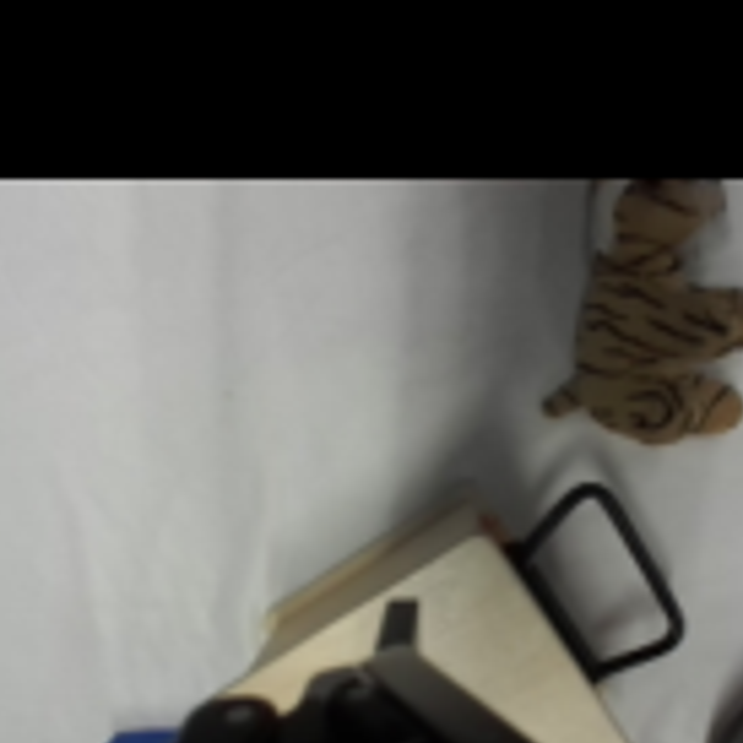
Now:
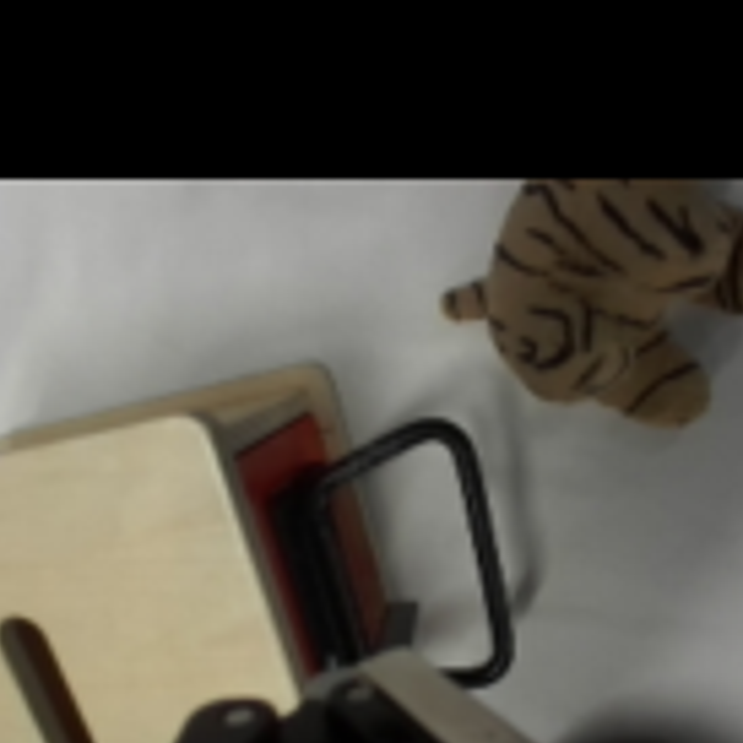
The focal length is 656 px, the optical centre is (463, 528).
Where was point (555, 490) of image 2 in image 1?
[661, 503]
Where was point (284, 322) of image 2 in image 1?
[440, 462]
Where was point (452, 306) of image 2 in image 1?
[550, 408]
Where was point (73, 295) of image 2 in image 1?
[290, 498]
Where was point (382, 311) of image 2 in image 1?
[503, 430]
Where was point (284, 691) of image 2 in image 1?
[576, 685]
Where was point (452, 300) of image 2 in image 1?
[549, 405]
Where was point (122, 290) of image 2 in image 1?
[323, 482]
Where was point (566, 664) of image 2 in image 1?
[714, 621]
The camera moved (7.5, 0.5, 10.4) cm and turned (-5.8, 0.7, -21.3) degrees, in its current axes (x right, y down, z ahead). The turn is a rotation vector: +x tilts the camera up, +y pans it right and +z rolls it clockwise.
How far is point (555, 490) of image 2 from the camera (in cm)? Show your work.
Same point in image 1: (661, 503)
Lens distortion: small
With the camera's turn undone = (661, 503) rotated by (5.8, -0.7, 21.3) degrees = (661, 510)
Parallax in x = 661 - 555 = 106 px
Pixels from centre = 661 - 463 = 198 px
Depth = (focal length × move right - pixels from centre × move ahead) / parallax = (656 × 7.5 - 198 × 10.4) / 106 = (4920 - 2059.2) / 106 = 2860.8 / 106 = 27.0 cm
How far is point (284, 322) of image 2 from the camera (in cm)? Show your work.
Same point in image 1: (440, 462)
Lens distortion: small
With the camera's turn undone = (440, 462) rotated by (5.8, -0.7, 21.3) degrees = (470, 390)
Parallax in x = 470 - 284 = 186 px
Pixels from centre = 470 - 463 = 7 px
Depth = (focal length × move right - pixels from centre × move ahead) / parallax = (656 × 7.5 - 7 × 10.4) / 186 = (4920 - 72.8) / 186 = 4847.2 / 186 = 26.1 cm
